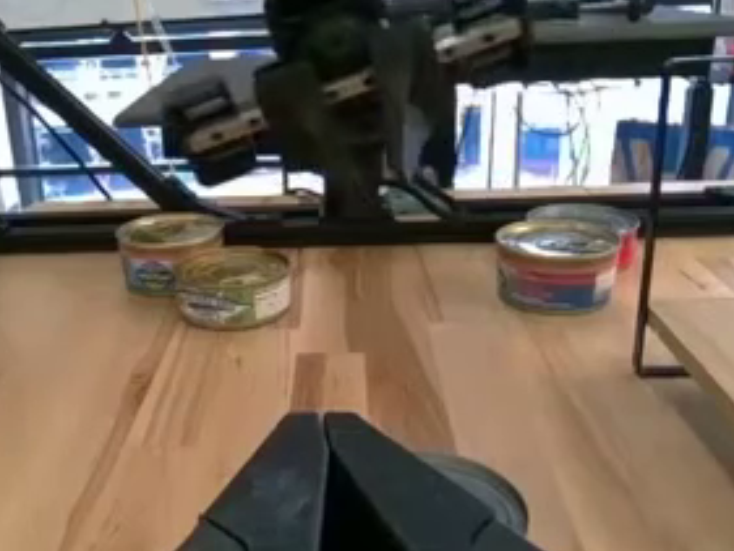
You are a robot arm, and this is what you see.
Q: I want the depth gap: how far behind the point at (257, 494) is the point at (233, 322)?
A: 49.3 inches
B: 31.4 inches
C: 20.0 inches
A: C
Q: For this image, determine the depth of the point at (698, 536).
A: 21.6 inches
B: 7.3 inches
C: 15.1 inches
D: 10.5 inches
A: C
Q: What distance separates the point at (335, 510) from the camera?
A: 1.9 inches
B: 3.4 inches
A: B
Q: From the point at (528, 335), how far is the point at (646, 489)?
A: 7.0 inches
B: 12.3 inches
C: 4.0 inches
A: A
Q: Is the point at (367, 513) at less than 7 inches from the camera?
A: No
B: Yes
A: B
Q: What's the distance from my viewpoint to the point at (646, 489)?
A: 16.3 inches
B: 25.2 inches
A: A
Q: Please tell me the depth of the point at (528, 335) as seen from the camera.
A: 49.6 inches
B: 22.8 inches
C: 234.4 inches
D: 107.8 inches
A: B
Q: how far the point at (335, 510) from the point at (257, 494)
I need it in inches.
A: 0.4 inches
